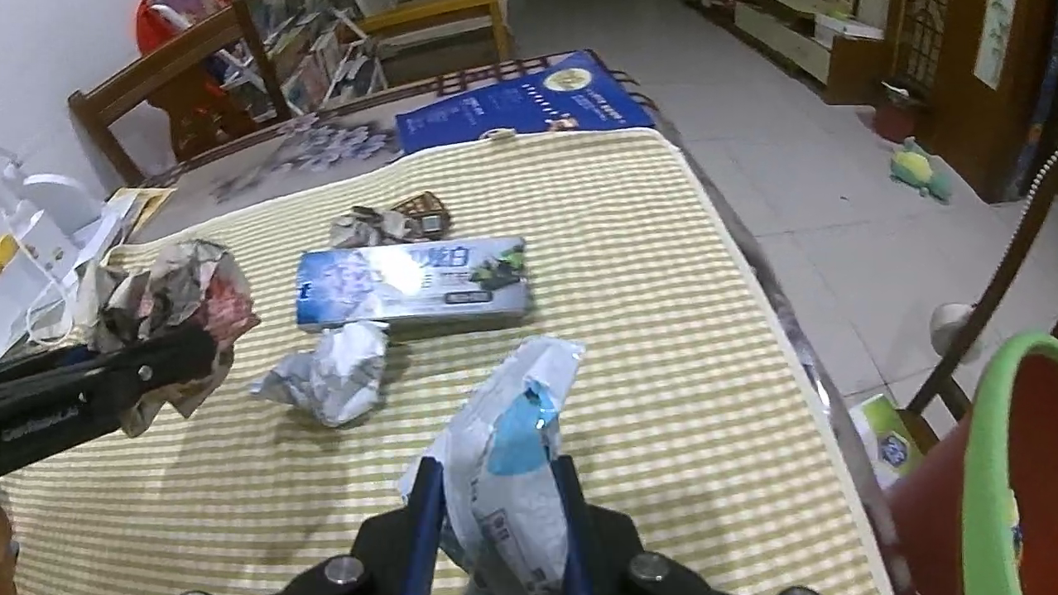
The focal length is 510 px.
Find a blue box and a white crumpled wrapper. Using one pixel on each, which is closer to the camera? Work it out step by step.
Blue box: at (414, 285), depth ≈ 31.0 cm
White crumpled wrapper: at (335, 376), depth ≈ 28.0 cm
Comparison: 28.0 < 31.0
Answer: white crumpled wrapper
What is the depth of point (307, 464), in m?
0.300
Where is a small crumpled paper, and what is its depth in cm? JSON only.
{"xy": [389, 223], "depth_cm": 34.5}
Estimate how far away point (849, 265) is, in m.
1.261
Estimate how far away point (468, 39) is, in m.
1.805
